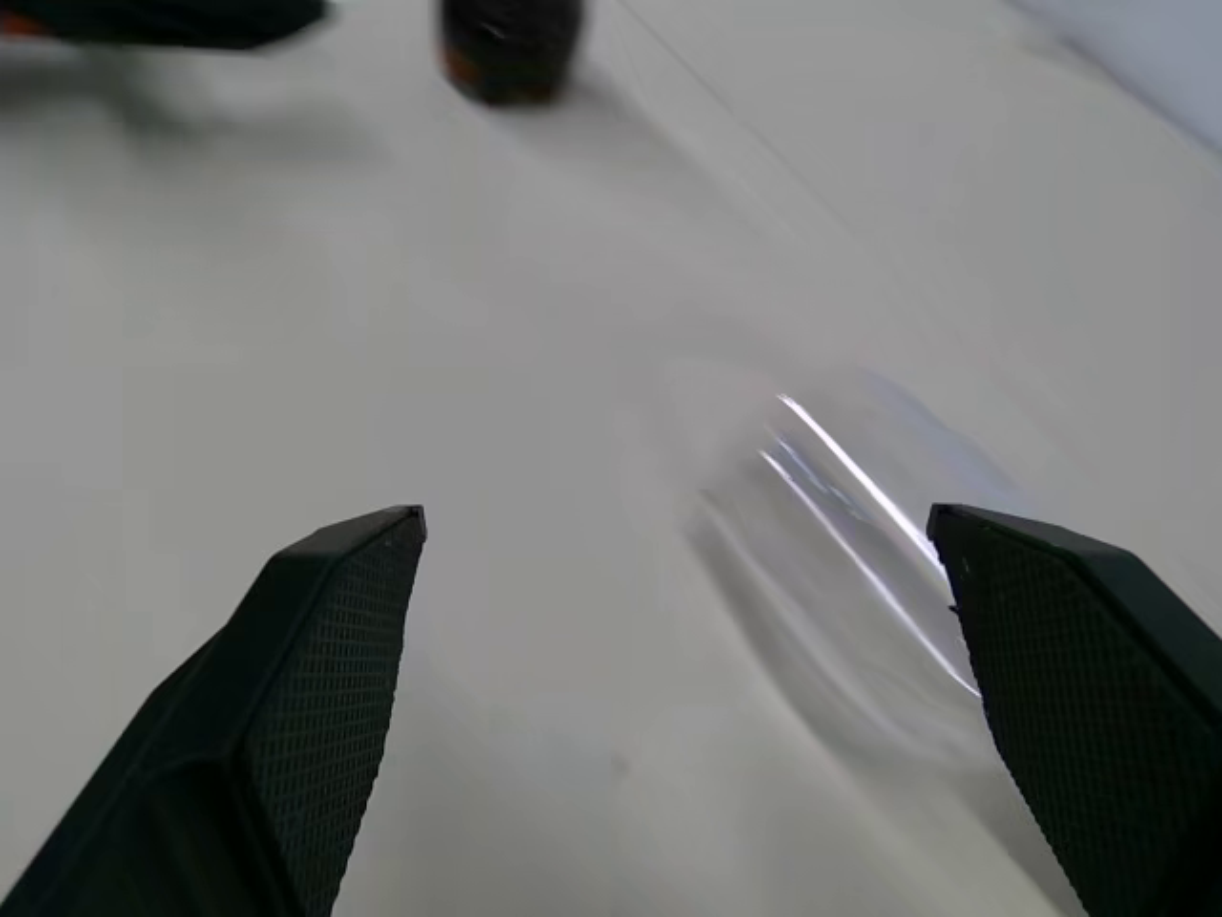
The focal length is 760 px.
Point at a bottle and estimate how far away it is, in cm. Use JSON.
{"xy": [506, 48], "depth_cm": 31.8}
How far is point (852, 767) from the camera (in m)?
0.204
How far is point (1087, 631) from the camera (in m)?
0.070
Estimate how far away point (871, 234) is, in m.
0.377
